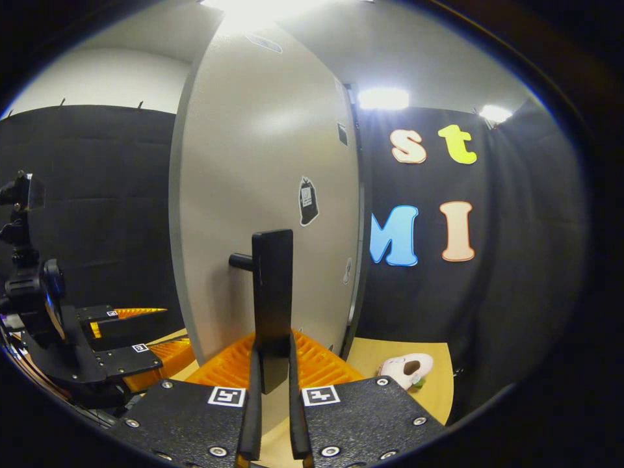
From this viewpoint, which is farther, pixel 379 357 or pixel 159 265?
pixel 159 265

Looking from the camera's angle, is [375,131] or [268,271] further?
[375,131]

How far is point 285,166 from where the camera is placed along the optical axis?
16.5cm

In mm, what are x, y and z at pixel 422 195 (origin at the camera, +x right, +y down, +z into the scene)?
(531, -204, 865)

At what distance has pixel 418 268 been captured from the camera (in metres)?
0.796

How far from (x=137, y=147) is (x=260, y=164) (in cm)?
95.4

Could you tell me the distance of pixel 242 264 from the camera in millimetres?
114

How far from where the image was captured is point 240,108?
0.373 ft

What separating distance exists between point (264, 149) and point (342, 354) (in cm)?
49.5

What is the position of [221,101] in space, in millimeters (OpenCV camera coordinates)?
(-53, -98, 98)

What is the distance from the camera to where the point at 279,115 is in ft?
0.499

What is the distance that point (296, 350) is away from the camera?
0.112m

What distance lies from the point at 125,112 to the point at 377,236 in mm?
1395

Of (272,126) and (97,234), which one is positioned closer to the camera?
(272,126)

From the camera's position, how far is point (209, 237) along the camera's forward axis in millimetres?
103

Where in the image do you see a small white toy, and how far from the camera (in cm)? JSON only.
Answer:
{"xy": [405, 370], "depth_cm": 40.7}

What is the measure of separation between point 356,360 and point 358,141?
73.1cm

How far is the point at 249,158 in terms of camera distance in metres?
0.128
